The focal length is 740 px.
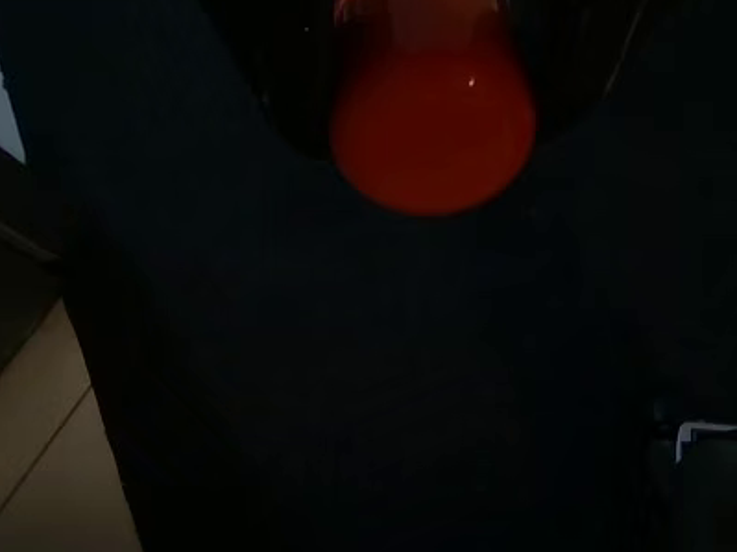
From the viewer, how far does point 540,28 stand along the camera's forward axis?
0.08 meters

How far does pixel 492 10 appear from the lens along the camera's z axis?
3.29 inches

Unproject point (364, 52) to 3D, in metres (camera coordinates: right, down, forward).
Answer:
(0.000, -0.025, 0.080)

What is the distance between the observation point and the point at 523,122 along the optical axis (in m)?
0.08

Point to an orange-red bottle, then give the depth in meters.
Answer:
[431,89], 0.077 meters

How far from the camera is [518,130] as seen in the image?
8.0cm

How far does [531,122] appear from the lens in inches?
3.18

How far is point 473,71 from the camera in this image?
0.252 ft

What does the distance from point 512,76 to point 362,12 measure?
20 mm

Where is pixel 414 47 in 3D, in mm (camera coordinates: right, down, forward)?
(5, -25, 77)

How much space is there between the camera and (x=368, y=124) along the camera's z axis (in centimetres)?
7.9

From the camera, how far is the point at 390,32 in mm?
80
